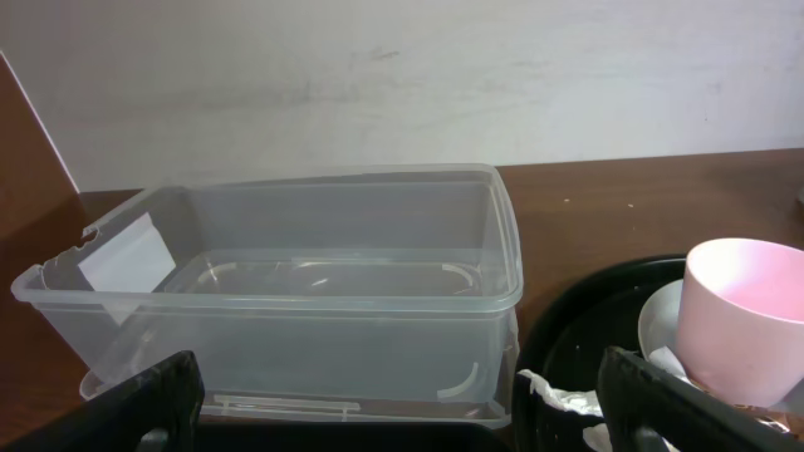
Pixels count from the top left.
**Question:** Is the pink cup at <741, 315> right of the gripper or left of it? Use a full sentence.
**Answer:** To center on the pink cup at <741, 315>, the arm must translate right.

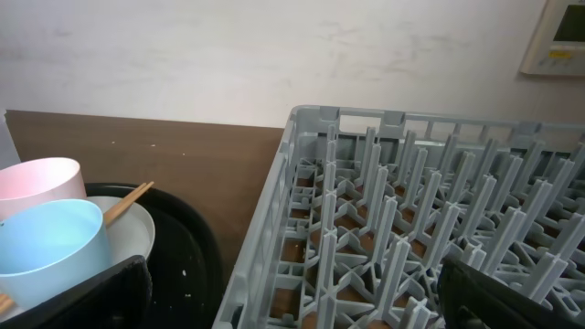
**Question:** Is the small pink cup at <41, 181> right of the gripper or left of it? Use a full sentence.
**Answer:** To center on the small pink cup at <41, 181>, the arm must translate left.

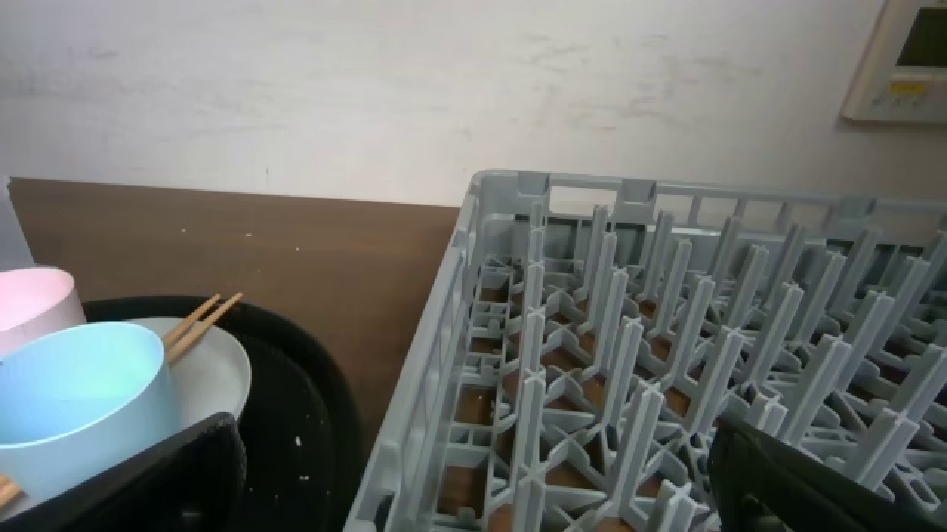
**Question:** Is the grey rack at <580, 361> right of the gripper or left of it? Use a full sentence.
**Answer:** To center on the grey rack at <580, 361>, the arm must translate right.

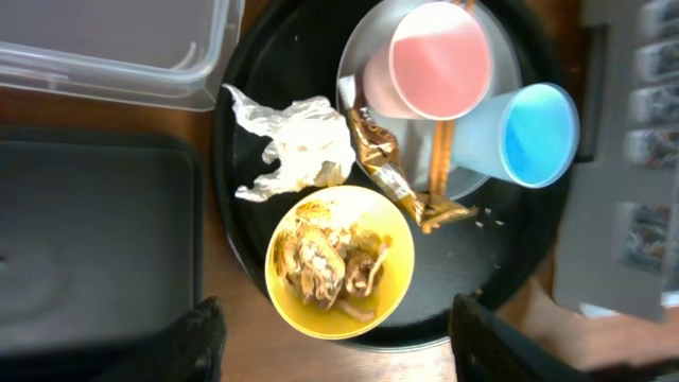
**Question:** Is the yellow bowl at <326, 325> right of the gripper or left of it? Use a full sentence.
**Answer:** To center on the yellow bowl at <326, 325>, the arm must translate left.

